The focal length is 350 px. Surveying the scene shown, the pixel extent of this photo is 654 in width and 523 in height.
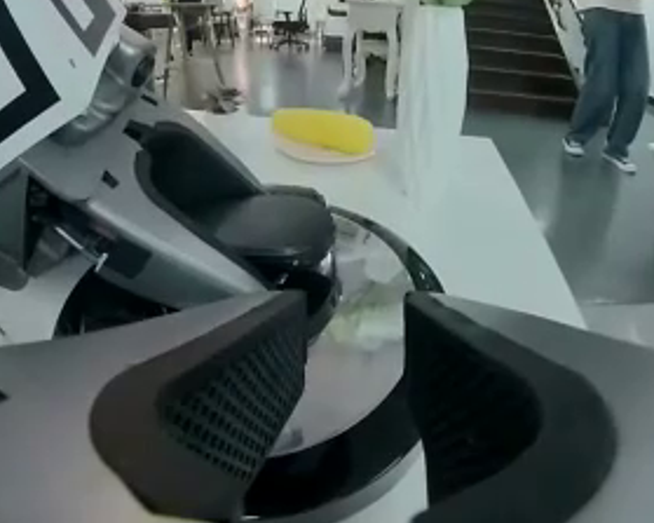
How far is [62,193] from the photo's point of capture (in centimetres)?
10.4

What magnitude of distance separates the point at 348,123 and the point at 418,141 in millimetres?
164

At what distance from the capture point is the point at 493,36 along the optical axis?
2468 mm

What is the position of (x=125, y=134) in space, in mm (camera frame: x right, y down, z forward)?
(-90, -49, 139)

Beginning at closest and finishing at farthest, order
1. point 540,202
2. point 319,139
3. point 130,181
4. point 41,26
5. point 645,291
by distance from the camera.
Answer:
point 41,26 < point 130,181 < point 319,139 < point 645,291 < point 540,202

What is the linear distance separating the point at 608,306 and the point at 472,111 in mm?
1827

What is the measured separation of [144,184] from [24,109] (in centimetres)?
6.0

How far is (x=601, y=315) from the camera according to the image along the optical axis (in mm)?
972

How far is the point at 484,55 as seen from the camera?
2418mm

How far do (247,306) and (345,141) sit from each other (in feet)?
1.408

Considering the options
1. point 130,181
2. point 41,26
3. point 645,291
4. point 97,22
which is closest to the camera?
point 41,26

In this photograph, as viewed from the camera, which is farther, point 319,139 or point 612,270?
point 612,270

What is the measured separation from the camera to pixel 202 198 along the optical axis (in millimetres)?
201

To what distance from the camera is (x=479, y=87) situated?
2356 mm

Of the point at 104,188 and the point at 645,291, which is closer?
the point at 104,188

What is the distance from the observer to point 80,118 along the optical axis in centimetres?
10.6

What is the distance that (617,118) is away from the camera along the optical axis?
160.2 centimetres

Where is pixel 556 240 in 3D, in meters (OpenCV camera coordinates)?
(0.888, -0.027, 1.264)

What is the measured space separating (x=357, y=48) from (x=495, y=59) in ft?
3.926

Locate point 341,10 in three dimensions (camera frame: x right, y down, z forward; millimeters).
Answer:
(176, -3794, 4495)

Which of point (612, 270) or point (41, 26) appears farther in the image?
point (612, 270)

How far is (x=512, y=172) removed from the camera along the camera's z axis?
1.665 m

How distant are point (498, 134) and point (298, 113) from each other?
1.964 m
